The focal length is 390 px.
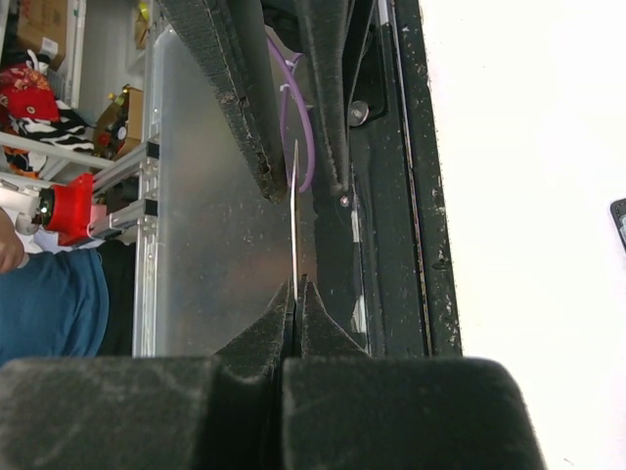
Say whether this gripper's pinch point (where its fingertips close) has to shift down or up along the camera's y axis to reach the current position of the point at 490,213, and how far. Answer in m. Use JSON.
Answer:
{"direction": "up", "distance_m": 0.040}

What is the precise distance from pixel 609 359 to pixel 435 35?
0.328 meters

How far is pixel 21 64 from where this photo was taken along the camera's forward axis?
1.629m

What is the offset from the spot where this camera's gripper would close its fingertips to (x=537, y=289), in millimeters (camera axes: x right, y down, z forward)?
(183, 22, 155)

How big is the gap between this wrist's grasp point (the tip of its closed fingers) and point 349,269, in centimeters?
27.8

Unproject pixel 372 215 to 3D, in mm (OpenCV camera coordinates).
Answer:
(61, -23, 414)

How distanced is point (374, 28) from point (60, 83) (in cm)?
191.4

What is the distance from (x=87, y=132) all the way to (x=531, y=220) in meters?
2.000

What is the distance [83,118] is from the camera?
174.8 centimetres

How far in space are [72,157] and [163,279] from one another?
4.526 feet

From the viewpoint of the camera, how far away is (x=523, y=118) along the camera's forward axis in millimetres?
326

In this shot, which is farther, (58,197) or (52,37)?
(52,37)

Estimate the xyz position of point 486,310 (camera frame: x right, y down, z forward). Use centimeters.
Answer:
(14.7, 6.3, 32.7)

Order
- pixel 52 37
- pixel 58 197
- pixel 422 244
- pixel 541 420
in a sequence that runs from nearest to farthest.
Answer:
pixel 541 420 < pixel 422 244 < pixel 58 197 < pixel 52 37

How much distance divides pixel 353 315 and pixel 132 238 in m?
0.812

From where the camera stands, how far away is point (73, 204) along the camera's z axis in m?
0.868

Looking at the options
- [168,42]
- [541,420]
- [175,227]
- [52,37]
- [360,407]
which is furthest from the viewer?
[52,37]

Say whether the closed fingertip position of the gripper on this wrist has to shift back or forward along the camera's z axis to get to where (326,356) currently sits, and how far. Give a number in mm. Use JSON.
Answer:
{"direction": "back", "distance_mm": 73}

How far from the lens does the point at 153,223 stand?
72.2 cm

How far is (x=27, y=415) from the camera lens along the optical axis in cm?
3.1

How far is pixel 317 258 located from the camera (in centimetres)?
45.5

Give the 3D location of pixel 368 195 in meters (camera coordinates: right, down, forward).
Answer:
(0.057, -0.045, 0.419)

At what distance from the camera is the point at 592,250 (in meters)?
0.284

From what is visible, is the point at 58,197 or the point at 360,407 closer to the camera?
the point at 360,407

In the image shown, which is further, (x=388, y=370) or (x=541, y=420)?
(x=541, y=420)

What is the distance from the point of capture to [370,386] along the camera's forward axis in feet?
0.106

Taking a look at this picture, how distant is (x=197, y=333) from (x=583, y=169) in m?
0.536
